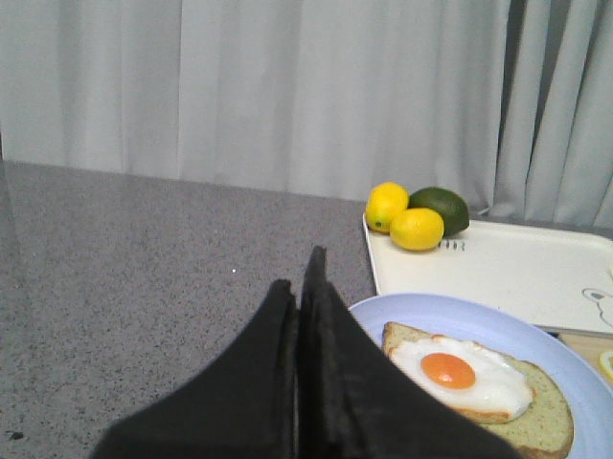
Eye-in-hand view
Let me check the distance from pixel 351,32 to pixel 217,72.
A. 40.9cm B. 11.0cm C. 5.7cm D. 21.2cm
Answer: D. 21.2cm
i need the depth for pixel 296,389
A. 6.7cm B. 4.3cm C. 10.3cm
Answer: C. 10.3cm
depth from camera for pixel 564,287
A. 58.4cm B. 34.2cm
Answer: A. 58.4cm
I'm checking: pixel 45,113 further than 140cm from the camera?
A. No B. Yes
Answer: A. No
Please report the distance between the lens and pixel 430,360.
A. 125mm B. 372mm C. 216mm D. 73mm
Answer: B. 372mm
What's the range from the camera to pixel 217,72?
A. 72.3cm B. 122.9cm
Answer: A. 72.3cm
